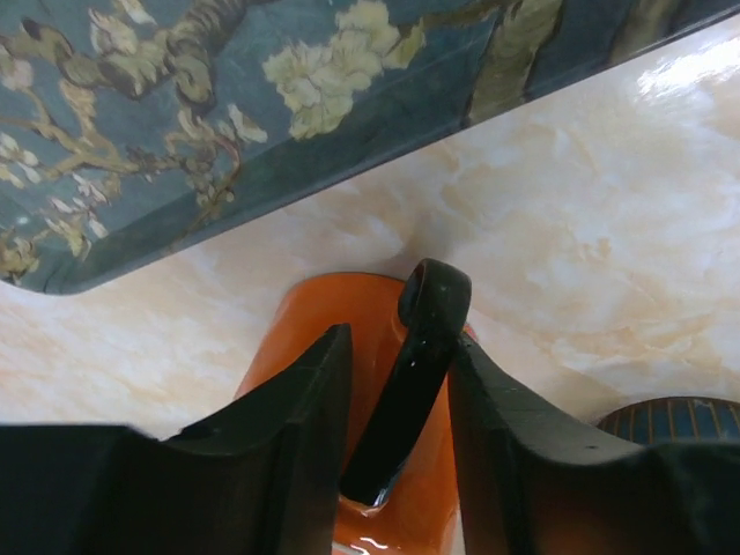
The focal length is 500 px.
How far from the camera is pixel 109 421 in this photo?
359 mm

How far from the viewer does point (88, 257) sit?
205 millimetres

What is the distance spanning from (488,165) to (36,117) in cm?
14.2

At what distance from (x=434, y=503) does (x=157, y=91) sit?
0.136 m

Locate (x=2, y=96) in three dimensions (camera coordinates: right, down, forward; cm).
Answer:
(-11.4, -5.7, 16.1)

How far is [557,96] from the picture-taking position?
0.386ft

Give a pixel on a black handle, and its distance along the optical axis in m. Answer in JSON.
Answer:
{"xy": [417, 348], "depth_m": 0.126}

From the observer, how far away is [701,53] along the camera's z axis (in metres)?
0.103

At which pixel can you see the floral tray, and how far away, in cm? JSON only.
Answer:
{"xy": [130, 116], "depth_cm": 15.2}

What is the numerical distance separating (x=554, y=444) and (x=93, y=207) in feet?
0.602

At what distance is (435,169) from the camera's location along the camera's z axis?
141 millimetres

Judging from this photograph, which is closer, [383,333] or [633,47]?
[633,47]

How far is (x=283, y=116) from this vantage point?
0.452 feet

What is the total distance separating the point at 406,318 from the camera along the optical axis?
0.138 metres

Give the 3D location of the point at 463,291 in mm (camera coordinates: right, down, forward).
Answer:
(25, 4, 134)

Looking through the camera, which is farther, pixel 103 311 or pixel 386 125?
pixel 103 311

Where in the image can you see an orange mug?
(303, 335)

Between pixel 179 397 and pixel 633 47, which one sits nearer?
pixel 633 47

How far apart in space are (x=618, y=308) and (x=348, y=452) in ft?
0.321

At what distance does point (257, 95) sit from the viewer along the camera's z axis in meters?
0.135
